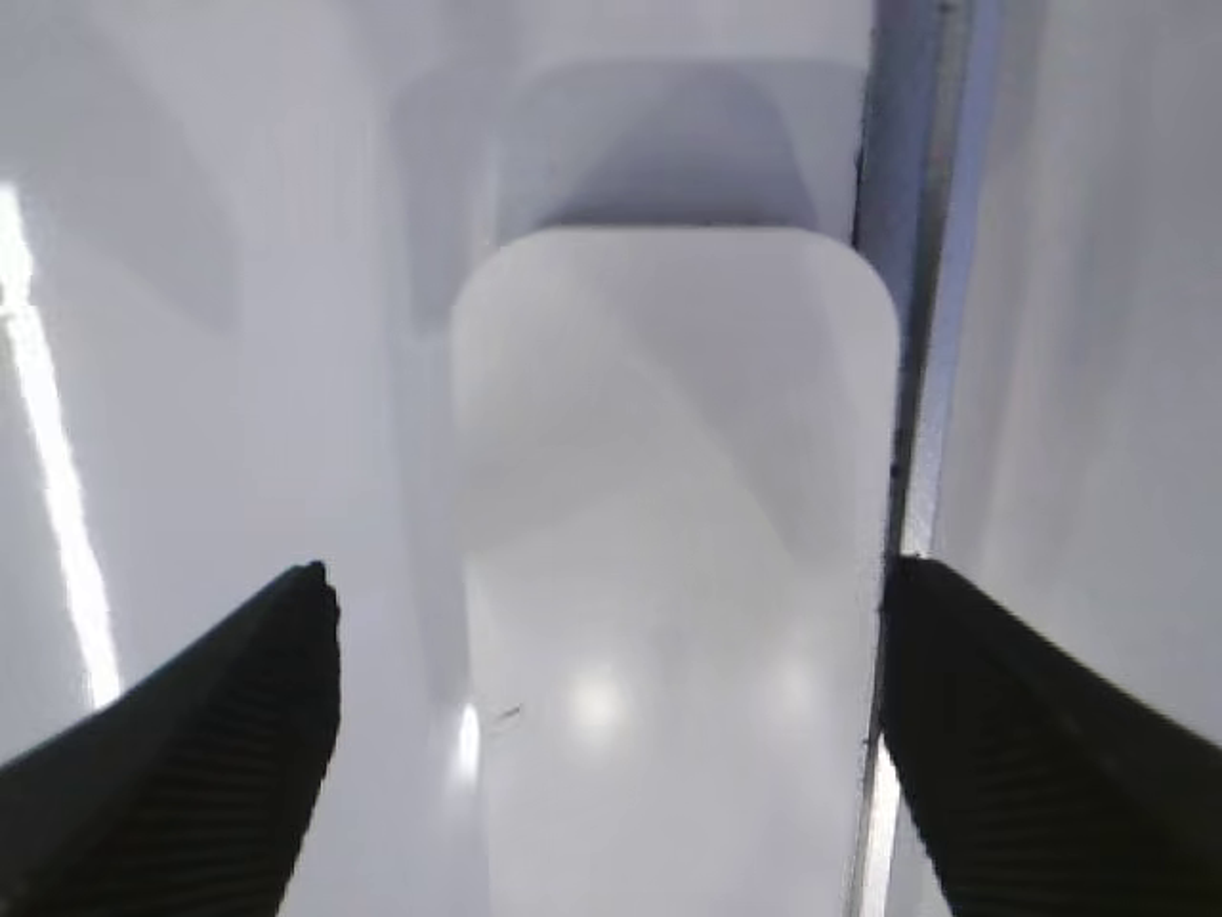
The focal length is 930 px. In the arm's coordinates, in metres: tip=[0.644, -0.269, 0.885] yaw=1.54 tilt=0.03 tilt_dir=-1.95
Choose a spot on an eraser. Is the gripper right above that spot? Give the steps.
Eraser: pixel (669, 574)
Where the gripper would land: (609, 489)
Gap right in the picture: about 0.009 m
Gap up in the picture: about -0.016 m
Picture right, in the arm's axes = (cos(yaw), sin(yaw)) = (cos(1.54), sin(1.54)) = (0.031, 1.000)
Picture up, in the arm's axes = (-sin(yaw), cos(yaw)) = (-1.000, 0.031)
Move = gap right * picture right + gap up * picture up = 0.009 * (0.031, 1.000) + (-0.016) * (-1.000, 0.031) = (0.016, 0.009) m
New position = tip + move = (0.644, -0.269) + (0.016, 0.009) = (0.660, -0.260) m
Distance to move = sqrt(0.016^2 + 0.009^2) = 0.018 m
Lined up (within 0.02 m)? 0.018 < 0.02, so yes
